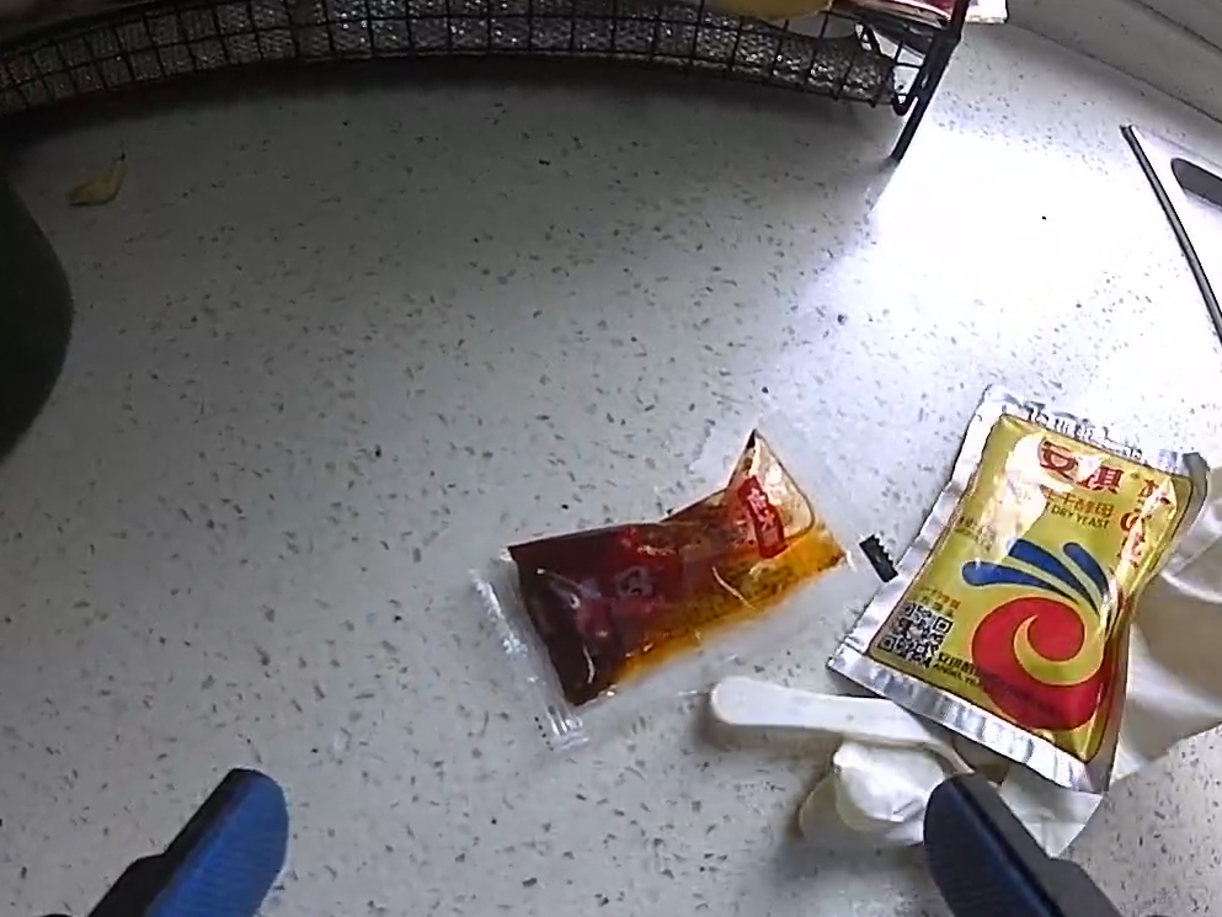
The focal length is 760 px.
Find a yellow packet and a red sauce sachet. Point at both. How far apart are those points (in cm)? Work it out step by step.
Yellow packet: at (1033, 591), depth ≈ 19.7 cm
Red sauce sachet: at (663, 591), depth ≈ 20.0 cm
Offset in the image plane ≈ 11.1 cm
Depth offset = 20.0 - 19.7 = 0.3 cm
Distance = √(offset in the image plane² + depth offset²) = √(11.1² + 0.3²) = 11.1 cm
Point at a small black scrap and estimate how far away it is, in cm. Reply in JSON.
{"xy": [879, 556], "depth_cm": 21.5}
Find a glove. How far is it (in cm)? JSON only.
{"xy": [1217, 591], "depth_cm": 17.5}
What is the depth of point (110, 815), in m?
0.18
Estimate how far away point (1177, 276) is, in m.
0.27
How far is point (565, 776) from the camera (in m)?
0.19
